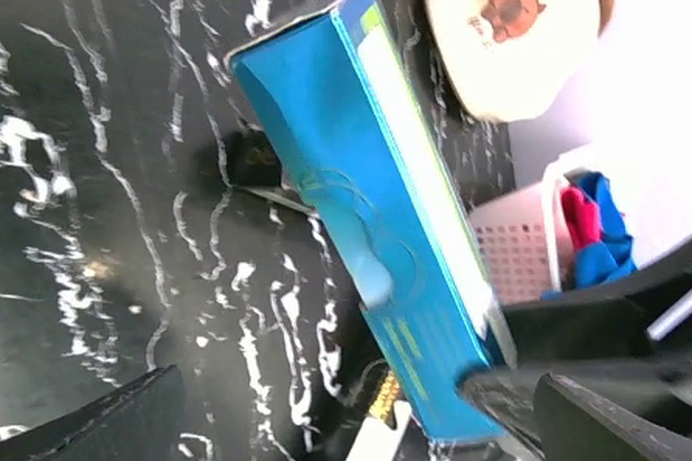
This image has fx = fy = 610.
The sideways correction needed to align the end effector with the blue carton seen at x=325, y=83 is 1.2 cm left.
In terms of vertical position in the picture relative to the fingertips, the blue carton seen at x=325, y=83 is further up.
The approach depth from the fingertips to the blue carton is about 8.7 cm.
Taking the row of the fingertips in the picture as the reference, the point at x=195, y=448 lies below it.
